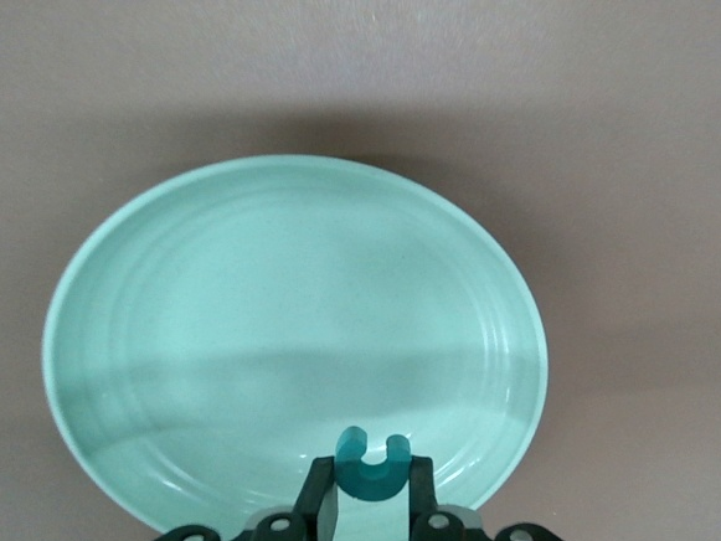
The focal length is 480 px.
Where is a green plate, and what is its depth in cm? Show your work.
Location: (248, 310)
Edges: (42, 371), (538, 311)
Span in pixels = √((538 − 42)² + (371 − 311)²) = 500 px
Physical span ≈ 18.8 cm
Distance from the camera = focal length × physical span / span in pixels = 480 × 18.8 / 500 = 18.0 cm
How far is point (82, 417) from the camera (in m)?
0.19
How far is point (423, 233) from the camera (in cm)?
18.6
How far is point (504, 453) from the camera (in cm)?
21.9
